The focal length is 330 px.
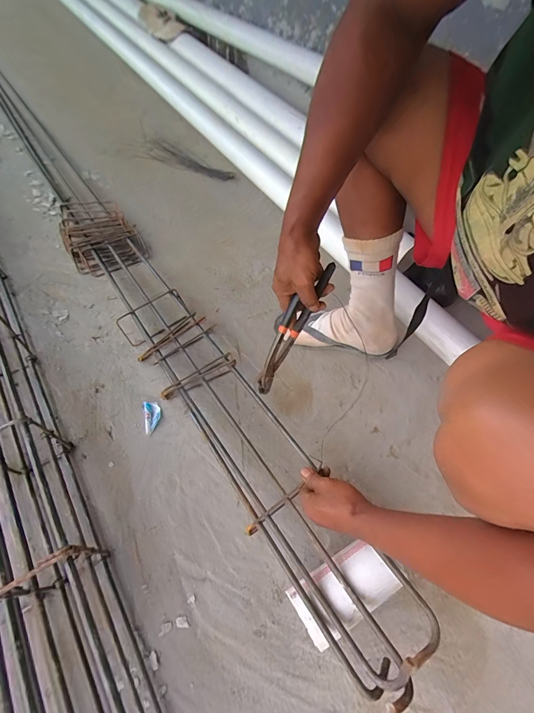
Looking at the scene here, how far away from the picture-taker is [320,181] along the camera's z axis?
1.252ft

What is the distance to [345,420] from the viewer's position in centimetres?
62.8

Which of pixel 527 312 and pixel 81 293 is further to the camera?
pixel 81 293

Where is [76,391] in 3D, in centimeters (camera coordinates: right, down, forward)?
(-37.3, 6.8, 63.9)

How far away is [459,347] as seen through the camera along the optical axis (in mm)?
662

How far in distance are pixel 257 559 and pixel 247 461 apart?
147 millimetres

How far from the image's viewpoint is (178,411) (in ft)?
2.048

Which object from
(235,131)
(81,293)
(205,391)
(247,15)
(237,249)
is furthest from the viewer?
(247,15)

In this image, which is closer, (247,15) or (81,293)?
(81,293)

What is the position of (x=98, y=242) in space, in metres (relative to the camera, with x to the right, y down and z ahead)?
(-0.430, -0.289, 0.832)

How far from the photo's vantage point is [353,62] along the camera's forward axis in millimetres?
303

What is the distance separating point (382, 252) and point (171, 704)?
2.299ft

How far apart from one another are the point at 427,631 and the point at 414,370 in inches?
17.23

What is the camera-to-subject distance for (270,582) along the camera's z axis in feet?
1.606

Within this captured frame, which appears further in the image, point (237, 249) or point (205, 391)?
point (237, 249)

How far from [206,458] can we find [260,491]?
0.108 m

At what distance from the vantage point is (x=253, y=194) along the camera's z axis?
1003 millimetres

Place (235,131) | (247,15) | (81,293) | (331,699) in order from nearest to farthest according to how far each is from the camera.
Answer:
(331,699) < (81,293) < (235,131) < (247,15)

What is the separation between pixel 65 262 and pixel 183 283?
0.324 metres

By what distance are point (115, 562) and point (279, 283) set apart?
48.1cm

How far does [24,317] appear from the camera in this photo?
2.393ft

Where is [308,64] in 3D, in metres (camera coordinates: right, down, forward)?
(0.148, -1.046, 1.173)

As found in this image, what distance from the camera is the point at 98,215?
0.864 m
